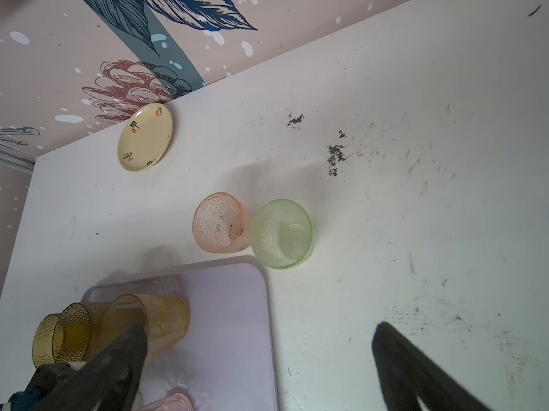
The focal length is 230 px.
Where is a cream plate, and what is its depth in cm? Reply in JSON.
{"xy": [145, 136], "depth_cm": 51.0}
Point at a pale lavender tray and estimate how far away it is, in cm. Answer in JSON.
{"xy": [217, 367], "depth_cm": 32.3}
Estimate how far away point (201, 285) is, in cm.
36.4
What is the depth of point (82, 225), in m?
0.520
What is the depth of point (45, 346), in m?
0.369
